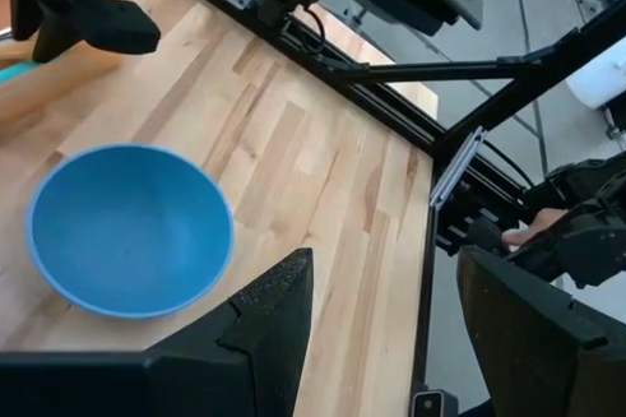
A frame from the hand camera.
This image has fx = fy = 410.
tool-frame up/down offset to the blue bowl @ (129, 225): Down by 10 cm
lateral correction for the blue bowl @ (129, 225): Left
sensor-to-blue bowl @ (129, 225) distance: 38 cm
